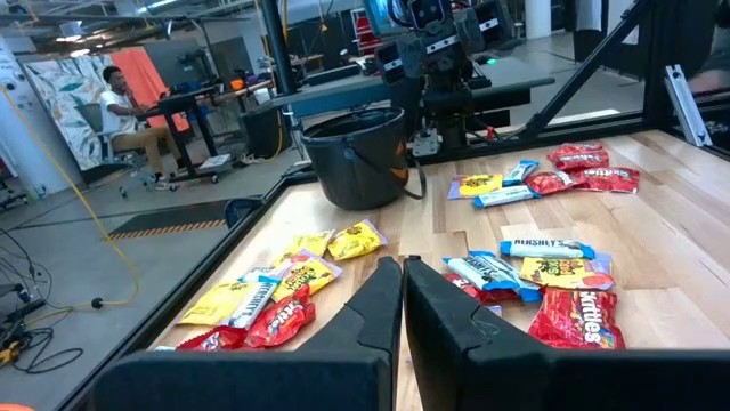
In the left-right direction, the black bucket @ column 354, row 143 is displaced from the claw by 0.032m to the left.
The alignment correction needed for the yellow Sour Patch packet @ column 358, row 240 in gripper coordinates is 0.024m to the left and 0.155m down.
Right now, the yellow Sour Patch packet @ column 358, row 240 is 0.392m from the gripper tips.
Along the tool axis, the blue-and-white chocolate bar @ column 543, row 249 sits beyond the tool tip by 0.267m.
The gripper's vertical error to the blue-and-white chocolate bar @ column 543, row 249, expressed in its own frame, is 0.123m down.
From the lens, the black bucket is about 0.538m away.
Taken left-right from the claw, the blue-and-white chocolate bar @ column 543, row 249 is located 0.180m to the right.
